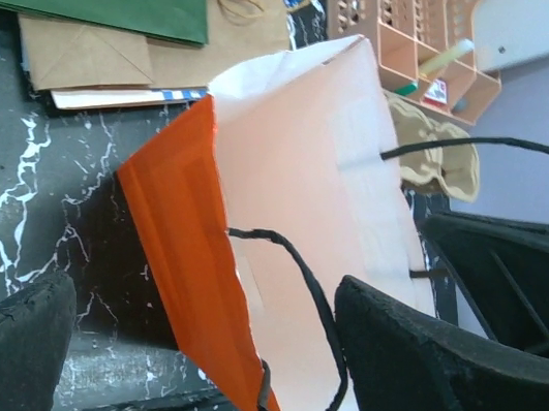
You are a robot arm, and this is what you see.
Q: Judging by the camera image, is 'the gripper is not to the right of the brown envelope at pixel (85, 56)' true or false?
A: false
Q: To retreat from the brown envelope, should a gripper at the image's centre head right or left in the picture?
A: right
